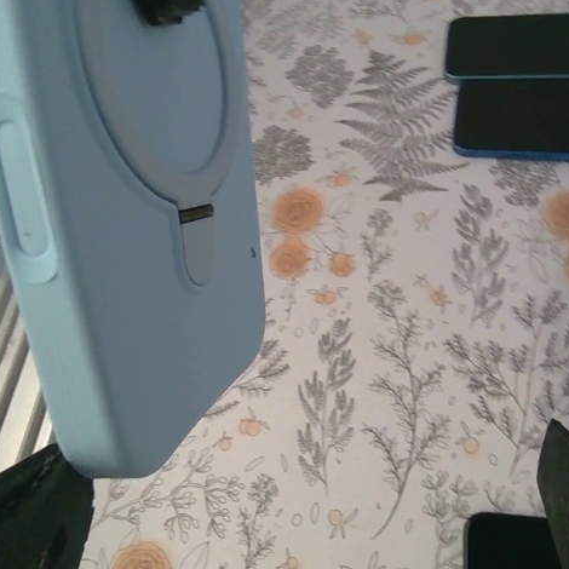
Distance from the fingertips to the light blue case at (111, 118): 7.1 cm.
